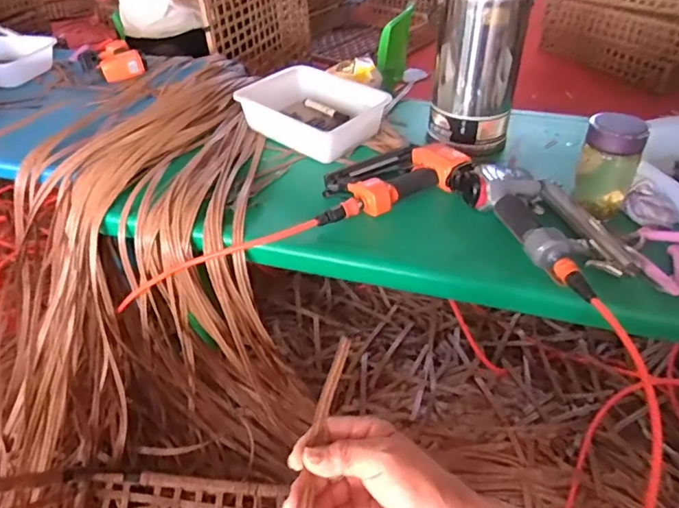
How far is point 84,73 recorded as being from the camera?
1.263 m

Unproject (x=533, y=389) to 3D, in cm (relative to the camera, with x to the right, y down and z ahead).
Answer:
(41.2, 28.7, 116.9)

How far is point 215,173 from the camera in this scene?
90.3 centimetres

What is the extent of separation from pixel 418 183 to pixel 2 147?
2.869ft

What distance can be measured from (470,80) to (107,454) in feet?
3.226

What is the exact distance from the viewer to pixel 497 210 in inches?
33.23

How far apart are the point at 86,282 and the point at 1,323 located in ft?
1.000

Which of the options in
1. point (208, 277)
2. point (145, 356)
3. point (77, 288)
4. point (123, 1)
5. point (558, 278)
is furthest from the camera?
point (123, 1)

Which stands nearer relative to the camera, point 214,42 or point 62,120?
point 62,120

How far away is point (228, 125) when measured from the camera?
104.8 cm

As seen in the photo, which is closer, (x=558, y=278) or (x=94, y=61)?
(x=558, y=278)

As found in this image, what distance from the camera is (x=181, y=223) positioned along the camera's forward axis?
0.821 metres

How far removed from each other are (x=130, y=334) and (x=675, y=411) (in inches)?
44.48

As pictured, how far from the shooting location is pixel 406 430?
1071 millimetres

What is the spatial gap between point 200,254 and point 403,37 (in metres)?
1.253

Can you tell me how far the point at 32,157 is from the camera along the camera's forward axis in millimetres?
969

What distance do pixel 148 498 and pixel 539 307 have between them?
73.6 centimetres

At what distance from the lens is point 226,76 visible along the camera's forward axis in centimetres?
124.6

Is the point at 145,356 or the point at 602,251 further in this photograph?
the point at 145,356

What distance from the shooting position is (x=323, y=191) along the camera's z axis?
2.933ft

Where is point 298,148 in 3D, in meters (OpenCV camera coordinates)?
(-0.081, -0.207, 0.991)

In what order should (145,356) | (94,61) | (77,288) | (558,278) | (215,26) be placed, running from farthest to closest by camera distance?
1. (215,26)
2. (94,61)
3. (145,356)
4. (77,288)
5. (558,278)

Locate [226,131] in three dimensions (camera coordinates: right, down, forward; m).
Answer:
(-0.233, -0.251, 1.033)
